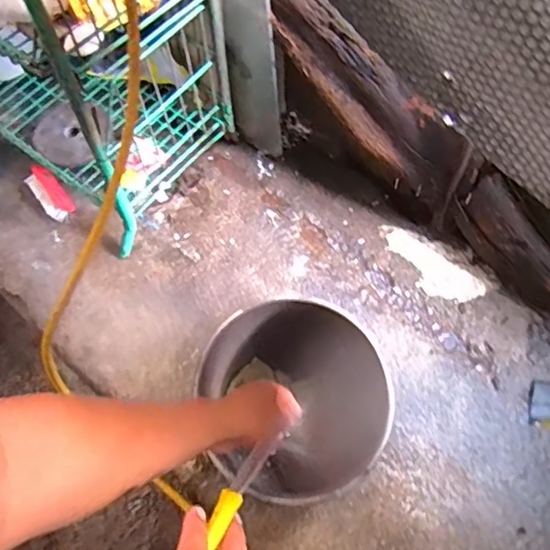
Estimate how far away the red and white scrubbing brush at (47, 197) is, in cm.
108.5
